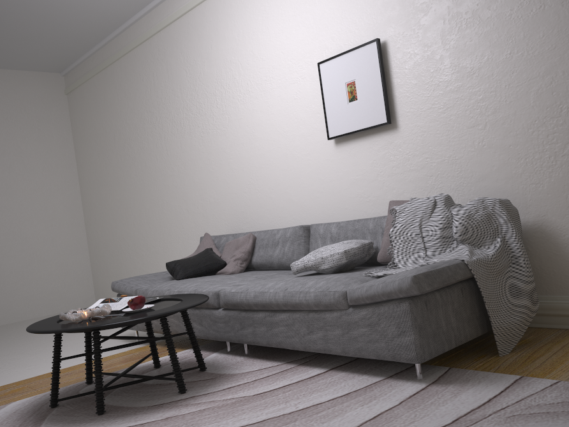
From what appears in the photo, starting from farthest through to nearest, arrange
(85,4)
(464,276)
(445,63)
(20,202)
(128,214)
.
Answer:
(20,202)
(128,214)
(85,4)
(445,63)
(464,276)

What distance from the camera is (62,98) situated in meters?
7.84

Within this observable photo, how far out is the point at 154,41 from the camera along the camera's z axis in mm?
6024

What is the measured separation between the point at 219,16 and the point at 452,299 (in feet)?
11.8

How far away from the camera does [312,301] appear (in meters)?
2.86

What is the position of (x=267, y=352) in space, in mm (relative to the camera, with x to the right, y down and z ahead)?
(-103, 855, 3467)

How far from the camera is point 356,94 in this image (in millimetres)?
3941

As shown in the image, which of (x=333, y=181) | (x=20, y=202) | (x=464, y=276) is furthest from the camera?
(x=20, y=202)

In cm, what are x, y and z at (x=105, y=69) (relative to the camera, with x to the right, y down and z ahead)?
(-216, -174, 693)

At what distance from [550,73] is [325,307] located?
174 centimetres

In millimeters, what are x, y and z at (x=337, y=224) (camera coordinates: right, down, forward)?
(363, 75, 3880)

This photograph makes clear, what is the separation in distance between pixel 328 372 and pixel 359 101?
6.37 ft

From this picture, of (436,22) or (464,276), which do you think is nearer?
(464,276)

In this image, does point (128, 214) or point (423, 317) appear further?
point (128, 214)

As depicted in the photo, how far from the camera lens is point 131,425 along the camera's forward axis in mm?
2470

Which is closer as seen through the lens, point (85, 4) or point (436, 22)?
point (436, 22)

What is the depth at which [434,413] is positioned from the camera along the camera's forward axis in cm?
209

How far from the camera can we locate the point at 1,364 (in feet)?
14.7

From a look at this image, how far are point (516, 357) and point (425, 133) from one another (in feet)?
5.09

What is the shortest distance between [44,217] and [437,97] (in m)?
5.79

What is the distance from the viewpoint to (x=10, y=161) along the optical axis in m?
7.33

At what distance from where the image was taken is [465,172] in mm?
3433

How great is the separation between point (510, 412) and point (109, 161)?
19.9 ft
